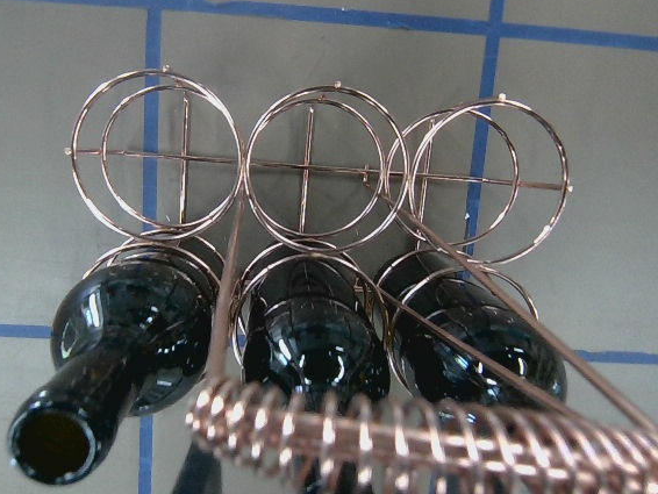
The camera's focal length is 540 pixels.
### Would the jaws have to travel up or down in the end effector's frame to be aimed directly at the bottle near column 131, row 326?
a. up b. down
a

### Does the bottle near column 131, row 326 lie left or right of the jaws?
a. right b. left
b

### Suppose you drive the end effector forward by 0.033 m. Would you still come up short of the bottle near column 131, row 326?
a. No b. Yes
b

